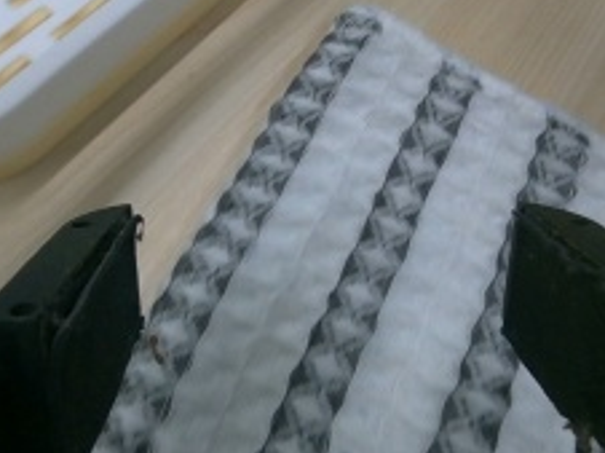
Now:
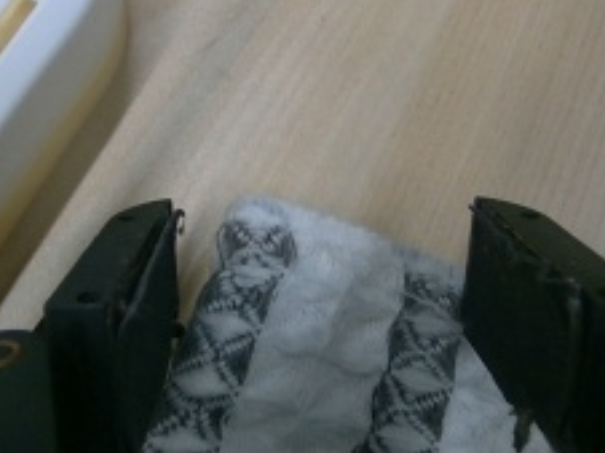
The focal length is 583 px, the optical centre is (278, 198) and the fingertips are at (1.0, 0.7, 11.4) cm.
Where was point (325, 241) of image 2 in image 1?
[401, 34]
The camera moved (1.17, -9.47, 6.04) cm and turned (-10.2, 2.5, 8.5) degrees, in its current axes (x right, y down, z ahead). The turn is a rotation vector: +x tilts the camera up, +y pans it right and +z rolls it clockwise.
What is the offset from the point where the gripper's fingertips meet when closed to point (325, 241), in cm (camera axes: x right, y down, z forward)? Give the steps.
In image 1: (401, 34)
Lens distortion: small
With the camera's turn undone = (401, 34) rotated by (10.2, -2.5, -8.5) degrees = (347, -99)
Disparity in y = -99 - 241 = -340 px
Pixels from centre = -99 - 198 = -297 px
Depth = (focal length · move down - pixels from centre · move ahead) / disparity = (583 · (-9.47) - (-297) · 6.04) / (-340) = (-5521.01 - (-1793.88)) / (-340) = -3727.13 / (-340) = 11.0 cm
Right of the camera = (x - centre x) · depth / focal length = (325 - 278) · 11.0 / 583 = 0.9 cm
Down from the camera = (y - centre y) · depth / focal length = (241 - 198) · 11.0 / 583 = 0.8 cm
Offset = (right, down, depth) - fingertips = (0.9, 0.8, 11.0) - (1.0, 0.7, 11.4) = (-0.1, 0.1, -0.4) cm
Between the fingers? yes
